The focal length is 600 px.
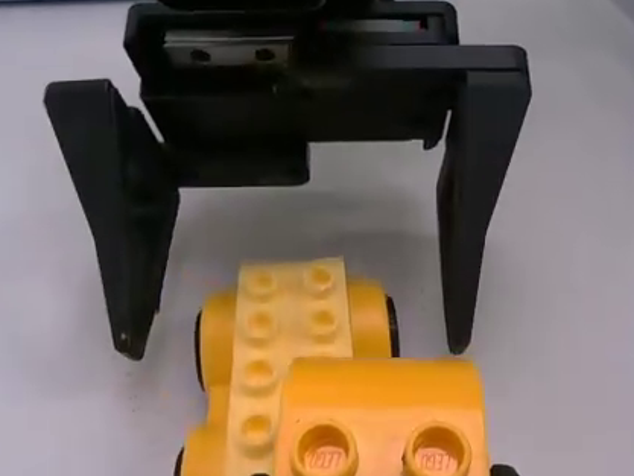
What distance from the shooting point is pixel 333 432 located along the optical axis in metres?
0.082

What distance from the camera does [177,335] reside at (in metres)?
0.213

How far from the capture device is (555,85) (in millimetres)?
342

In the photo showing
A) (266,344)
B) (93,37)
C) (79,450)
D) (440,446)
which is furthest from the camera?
(93,37)

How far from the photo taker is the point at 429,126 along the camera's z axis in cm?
20.0

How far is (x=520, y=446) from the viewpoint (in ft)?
0.564

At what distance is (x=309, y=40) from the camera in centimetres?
17.9

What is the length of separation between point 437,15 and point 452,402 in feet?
0.436

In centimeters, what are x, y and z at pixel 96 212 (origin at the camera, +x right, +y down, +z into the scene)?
(-6.1, -0.7, 17.3)

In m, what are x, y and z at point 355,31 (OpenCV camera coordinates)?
(0.012, -0.060, 0.180)

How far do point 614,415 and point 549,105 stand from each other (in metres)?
0.200

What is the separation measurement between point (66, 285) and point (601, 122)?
10.69 inches

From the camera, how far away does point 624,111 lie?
31.9 centimetres

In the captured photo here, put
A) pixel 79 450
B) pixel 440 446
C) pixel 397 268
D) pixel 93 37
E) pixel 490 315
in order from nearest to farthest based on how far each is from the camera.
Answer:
pixel 440 446, pixel 79 450, pixel 490 315, pixel 397 268, pixel 93 37

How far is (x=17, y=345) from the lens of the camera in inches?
8.37

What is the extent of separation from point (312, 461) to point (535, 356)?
139mm

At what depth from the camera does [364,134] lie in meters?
0.207

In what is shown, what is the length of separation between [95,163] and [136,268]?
1.23 inches

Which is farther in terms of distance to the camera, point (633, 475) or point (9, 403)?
point (9, 403)

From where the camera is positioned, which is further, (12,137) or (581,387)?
(12,137)

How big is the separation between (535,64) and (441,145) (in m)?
0.114

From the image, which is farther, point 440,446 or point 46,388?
point 46,388

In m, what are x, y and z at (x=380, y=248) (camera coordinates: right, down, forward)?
(0.026, 0.004, 0.242)
